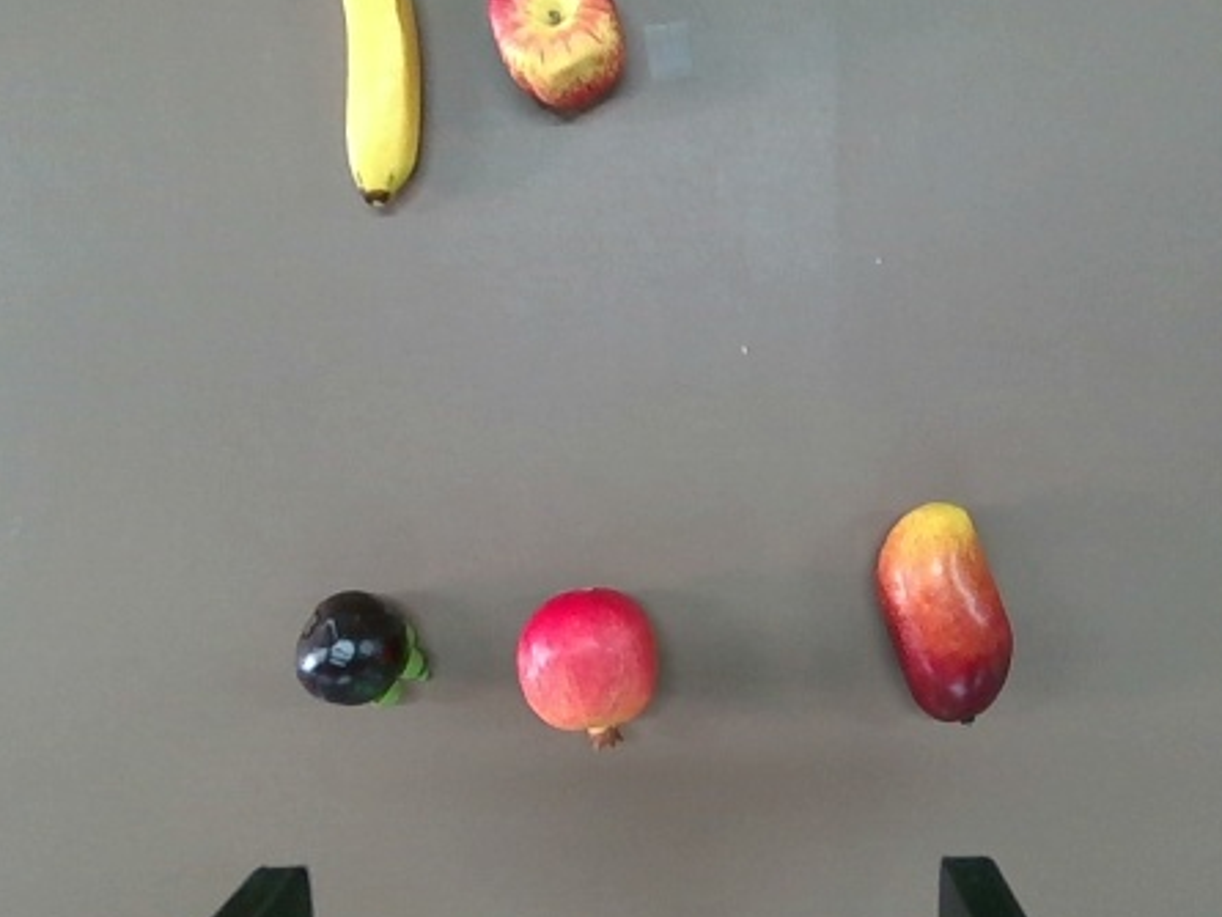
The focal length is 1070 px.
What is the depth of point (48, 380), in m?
0.60
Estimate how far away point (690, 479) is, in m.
0.61
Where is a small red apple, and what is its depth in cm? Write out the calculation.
Pixel: (556, 17)
Opposite edges: (501, 48), (616, 10)
Apparent size = sqrt((616 - 501)**2 + (48 - 10)**2) = 121 px
Physical size ~ 6.0 cm
Distance = focal length * physical size / apparent size = 1070 * 6.0 / 121 = 53.1 cm
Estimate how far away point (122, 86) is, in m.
0.58
